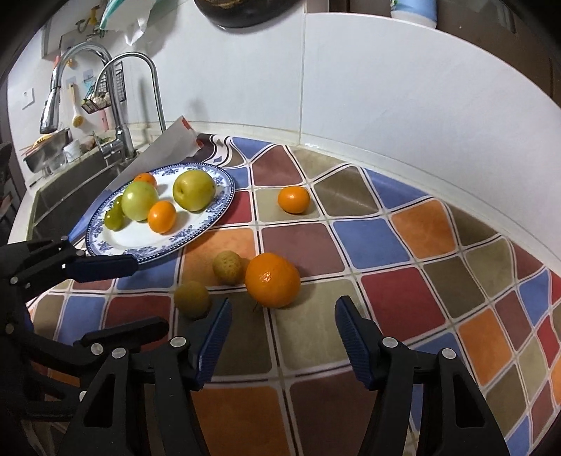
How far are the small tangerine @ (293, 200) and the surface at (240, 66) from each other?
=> Straight line: 9.6 in.
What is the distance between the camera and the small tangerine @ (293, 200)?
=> 9.0 in or so.
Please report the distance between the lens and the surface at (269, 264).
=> Roughly 5.7 in.
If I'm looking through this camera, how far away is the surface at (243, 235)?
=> It's 8.5 in away.
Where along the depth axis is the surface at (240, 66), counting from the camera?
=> The depth is 10.0 in.
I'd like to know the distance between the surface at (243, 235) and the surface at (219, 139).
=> Roughly 8.4 in in a straight line.
